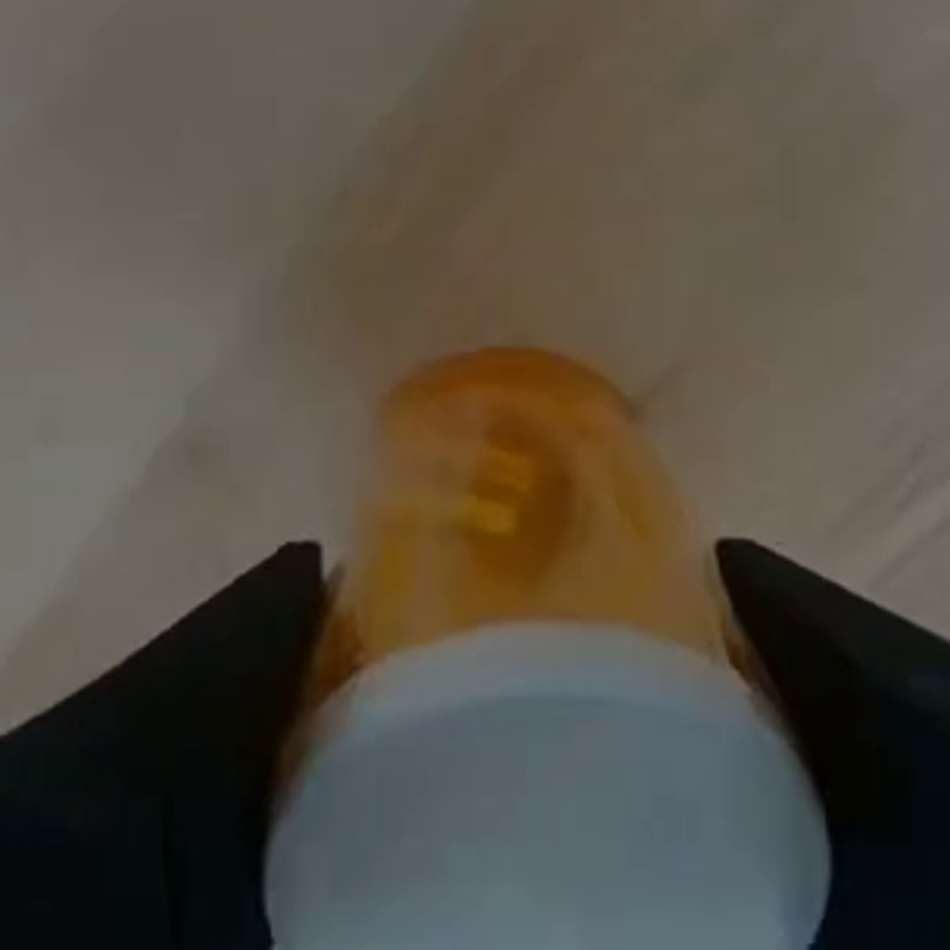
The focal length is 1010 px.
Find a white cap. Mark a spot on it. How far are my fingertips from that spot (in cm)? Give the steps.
Where the fingertips would meet: at (526, 594), depth ≈ 11.0 cm
White cap: at (555, 814), depth ≈ 7.0 cm
Forward = object depth - fingertip depth = 7.0 - 11.0 = -4.0 cm
Right of the fingertips ≈ -0.2 cm
Down from the fingertips ≈ 0.9 cm
Distance = √(forward² + right² + down²) = √((-4.0)² + (-0.2)² + 0.9²) = 4.1 cm
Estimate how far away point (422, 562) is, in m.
0.086
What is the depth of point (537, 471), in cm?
10.0
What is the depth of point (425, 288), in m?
0.125
